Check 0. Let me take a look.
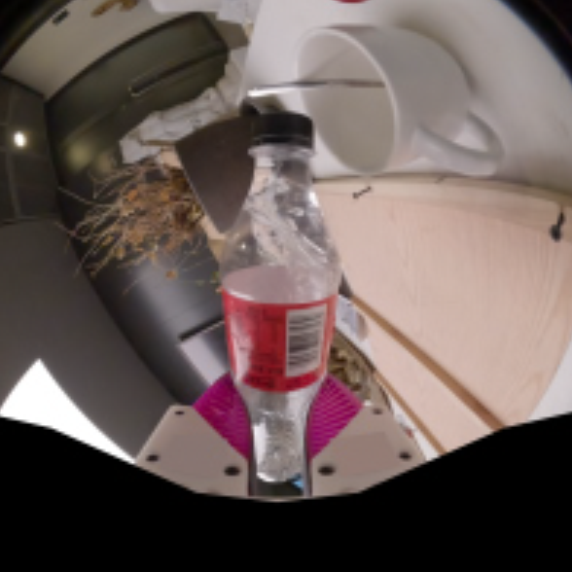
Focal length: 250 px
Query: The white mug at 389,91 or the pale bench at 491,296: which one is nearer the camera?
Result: The white mug is closer to the camera.
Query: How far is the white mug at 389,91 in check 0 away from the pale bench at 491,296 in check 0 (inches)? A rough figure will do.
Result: The distance is about 7 inches.
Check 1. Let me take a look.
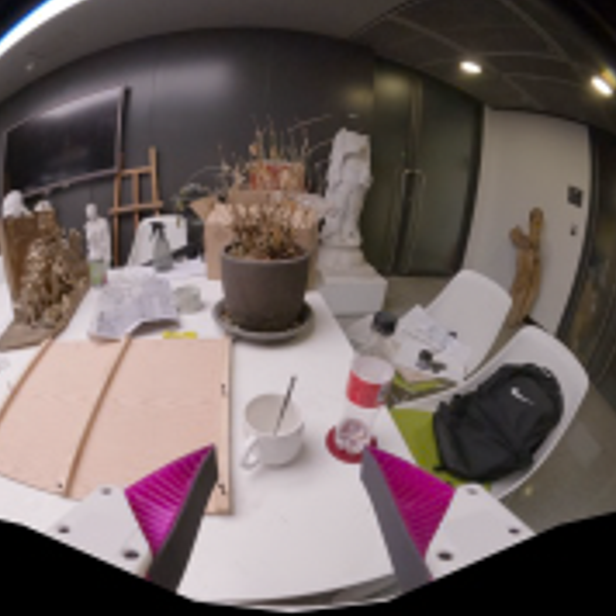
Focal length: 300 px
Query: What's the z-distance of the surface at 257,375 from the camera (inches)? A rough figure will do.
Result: The camera is 25 inches from the surface at 257,375.
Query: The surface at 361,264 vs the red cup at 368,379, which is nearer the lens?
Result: The red cup at 368,379 is closer.
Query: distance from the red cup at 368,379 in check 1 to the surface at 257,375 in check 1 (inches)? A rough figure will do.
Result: Roughly 12 inches in a straight line.
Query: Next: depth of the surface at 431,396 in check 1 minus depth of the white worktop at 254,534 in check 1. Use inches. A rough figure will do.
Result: Around 27 inches deeper.
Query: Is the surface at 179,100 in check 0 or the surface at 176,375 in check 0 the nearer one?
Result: Closer: the surface at 179,100 in check 0
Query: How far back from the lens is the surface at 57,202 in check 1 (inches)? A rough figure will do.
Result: About 77 inches from the camera.
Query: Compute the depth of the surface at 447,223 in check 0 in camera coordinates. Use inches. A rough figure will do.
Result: Roughly 7 inches from the viewpoint.
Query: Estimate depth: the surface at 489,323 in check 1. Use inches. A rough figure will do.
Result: The depth is 46 inches.
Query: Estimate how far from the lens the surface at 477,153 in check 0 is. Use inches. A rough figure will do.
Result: Somewhere near 3 inches.
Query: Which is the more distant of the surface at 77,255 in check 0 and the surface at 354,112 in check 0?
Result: The more distant is the surface at 77,255 in check 0.
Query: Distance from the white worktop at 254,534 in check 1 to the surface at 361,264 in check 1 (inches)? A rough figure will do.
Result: Looks like 95 inches.
